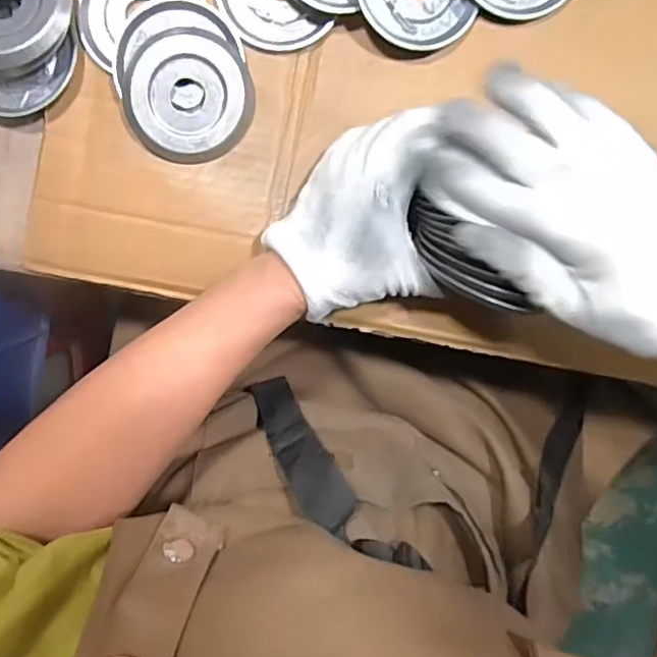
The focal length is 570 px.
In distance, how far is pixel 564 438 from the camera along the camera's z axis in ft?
1.830

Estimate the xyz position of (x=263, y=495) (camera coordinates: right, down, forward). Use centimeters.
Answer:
(-4.5, 10.8, 39.0)

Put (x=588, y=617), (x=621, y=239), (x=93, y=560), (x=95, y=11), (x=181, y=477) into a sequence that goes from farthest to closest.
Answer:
(x=588, y=617), (x=181, y=477), (x=95, y=11), (x=621, y=239), (x=93, y=560)

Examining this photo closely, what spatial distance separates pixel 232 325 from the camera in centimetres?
33.8

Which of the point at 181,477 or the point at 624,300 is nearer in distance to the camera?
the point at 624,300

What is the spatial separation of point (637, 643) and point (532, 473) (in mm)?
874

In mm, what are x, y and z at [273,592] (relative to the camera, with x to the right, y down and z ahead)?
(-25, 108, 251)

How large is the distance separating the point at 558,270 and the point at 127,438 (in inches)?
9.52

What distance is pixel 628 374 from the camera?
41.0cm

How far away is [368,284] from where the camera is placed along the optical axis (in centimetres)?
35.1

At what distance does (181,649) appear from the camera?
0.219m

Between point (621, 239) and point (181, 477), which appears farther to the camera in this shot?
point (181, 477)

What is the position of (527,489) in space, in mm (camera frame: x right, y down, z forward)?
(157, 127, 507)

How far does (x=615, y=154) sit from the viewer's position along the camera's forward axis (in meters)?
0.304

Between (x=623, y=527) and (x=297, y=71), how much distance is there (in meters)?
1.172

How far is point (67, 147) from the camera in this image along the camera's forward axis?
37.2 centimetres

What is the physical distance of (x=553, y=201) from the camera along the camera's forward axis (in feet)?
0.959

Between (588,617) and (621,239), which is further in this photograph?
(588,617)

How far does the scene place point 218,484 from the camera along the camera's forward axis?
40.1 cm

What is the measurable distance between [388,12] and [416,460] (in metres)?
0.308

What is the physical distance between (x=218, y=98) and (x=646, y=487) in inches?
46.80

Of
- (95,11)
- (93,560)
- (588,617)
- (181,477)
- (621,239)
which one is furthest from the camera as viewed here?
(588,617)

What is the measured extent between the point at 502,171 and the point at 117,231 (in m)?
0.254
